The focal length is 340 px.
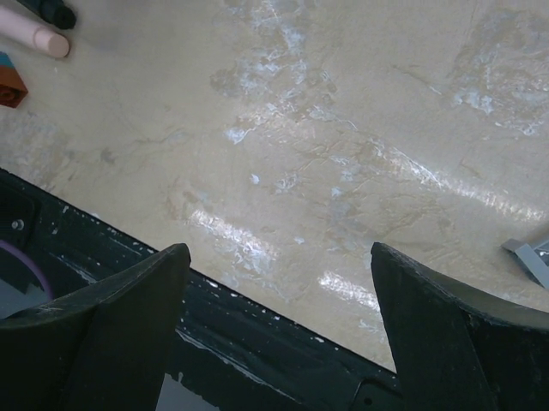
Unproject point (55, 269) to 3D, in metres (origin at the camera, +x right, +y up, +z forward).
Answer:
(-0.268, -0.070, 0.396)

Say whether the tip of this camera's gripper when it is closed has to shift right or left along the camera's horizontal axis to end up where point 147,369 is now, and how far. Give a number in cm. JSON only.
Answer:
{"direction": "left", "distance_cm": 4.1}

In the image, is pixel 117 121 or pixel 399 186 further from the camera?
pixel 117 121

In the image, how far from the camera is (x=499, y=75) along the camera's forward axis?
248 millimetres

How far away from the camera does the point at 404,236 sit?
0.897ft

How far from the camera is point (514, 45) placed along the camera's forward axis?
9.64 inches

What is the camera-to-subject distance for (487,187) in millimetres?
253

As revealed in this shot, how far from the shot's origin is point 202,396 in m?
0.331

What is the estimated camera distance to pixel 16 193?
41.4 centimetres

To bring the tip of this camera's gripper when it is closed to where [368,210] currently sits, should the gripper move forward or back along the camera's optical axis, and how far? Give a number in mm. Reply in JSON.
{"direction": "forward", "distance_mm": 133}

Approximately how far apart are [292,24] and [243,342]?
0.974 feet

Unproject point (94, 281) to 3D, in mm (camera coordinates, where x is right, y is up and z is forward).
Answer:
(-209, -79, 375)

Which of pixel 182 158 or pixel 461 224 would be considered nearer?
pixel 461 224

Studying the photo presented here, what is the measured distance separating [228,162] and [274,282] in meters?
0.122

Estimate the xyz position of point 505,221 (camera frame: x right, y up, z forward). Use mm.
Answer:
(167, -8, 249)

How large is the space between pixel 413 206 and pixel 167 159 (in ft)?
0.795

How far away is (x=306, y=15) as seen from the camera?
29.6 cm

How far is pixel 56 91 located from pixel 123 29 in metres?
0.117

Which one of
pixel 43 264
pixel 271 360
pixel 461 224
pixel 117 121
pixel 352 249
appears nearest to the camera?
pixel 461 224

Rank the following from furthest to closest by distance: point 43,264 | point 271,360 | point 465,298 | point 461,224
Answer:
point 43,264, point 271,360, point 461,224, point 465,298

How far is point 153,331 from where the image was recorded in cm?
11.0

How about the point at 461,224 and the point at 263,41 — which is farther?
the point at 263,41

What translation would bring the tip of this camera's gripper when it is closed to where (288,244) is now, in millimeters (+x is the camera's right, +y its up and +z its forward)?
(8, -13, 157)

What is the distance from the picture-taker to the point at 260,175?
1.031 ft

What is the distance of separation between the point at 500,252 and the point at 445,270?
0.134 ft

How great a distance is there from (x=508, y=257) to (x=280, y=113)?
0.714 feet

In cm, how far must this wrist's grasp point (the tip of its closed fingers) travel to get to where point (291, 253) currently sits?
15.8
